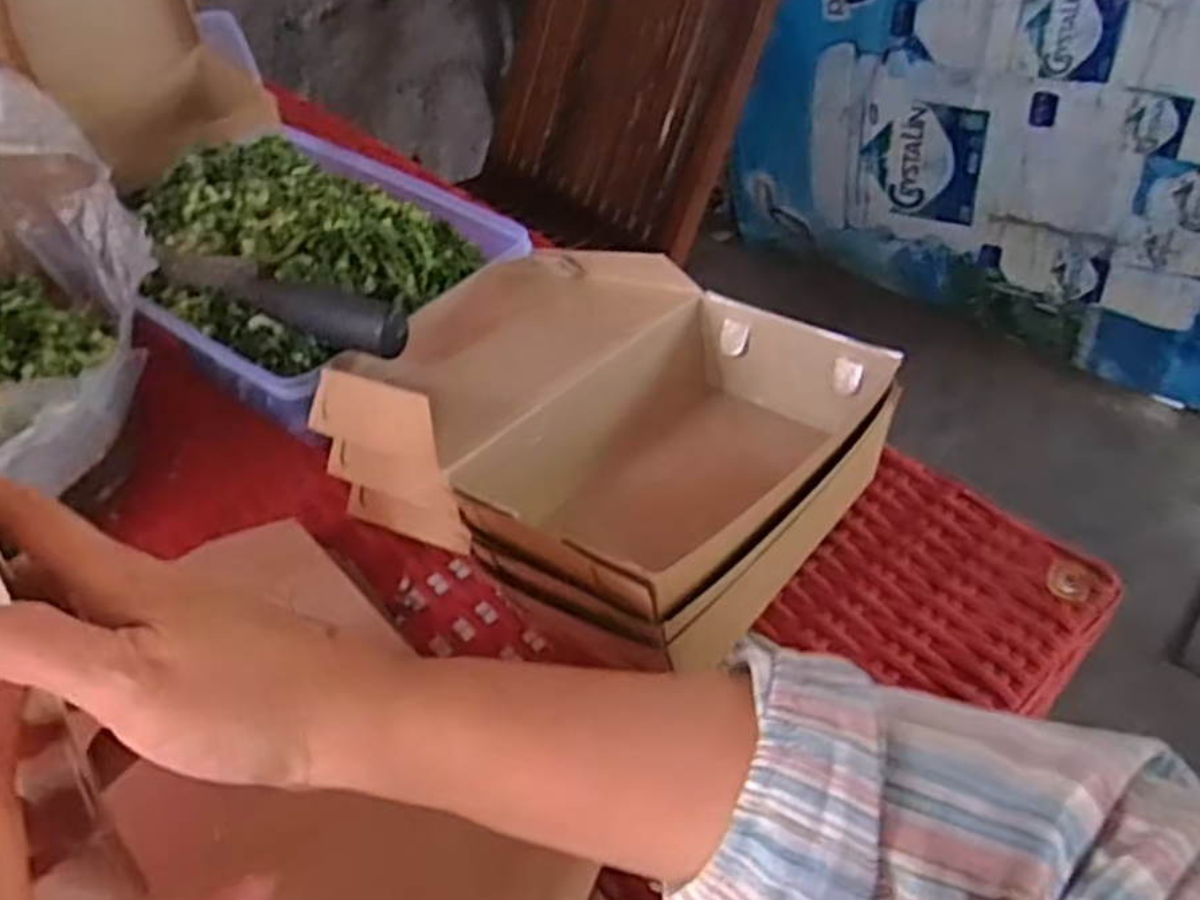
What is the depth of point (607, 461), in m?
0.400
